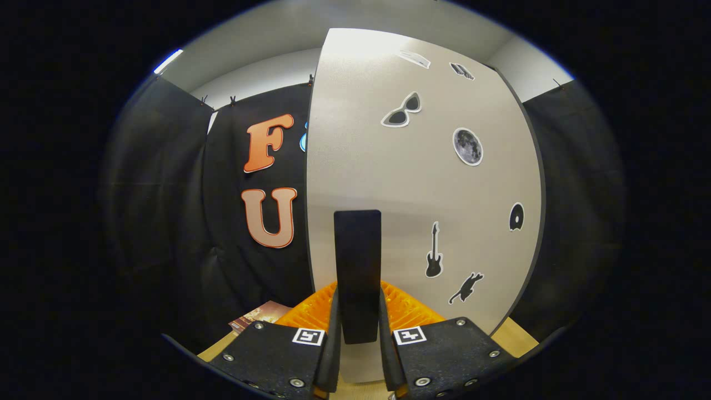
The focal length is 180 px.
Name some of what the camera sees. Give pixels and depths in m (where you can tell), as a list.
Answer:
- shoe cabinet door (411, 183): 0.164 m
- wooden tabletop (516, 339)

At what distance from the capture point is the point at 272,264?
2.345 feet

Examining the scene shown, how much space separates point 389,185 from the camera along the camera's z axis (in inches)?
6.36

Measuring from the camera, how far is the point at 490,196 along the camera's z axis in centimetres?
17.4

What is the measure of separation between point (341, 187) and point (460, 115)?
0.558ft

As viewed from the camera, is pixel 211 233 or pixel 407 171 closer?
pixel 407 171

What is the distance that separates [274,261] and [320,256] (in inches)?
27.35

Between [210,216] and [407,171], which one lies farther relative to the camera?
[210,216]

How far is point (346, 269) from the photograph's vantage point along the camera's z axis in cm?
12.7

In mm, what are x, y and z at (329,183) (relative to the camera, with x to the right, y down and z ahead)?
(-27, -24, 156)

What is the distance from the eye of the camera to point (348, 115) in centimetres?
15.3

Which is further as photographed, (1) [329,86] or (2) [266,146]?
(2) [266,146]

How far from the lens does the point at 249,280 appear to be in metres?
0.74

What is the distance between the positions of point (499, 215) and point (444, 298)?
13.4 cm

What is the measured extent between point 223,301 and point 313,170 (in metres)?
1.04

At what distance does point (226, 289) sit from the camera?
2.180ft

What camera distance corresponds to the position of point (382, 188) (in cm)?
16.1

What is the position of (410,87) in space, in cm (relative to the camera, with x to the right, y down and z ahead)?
(5.6, -15.4, 15.6)
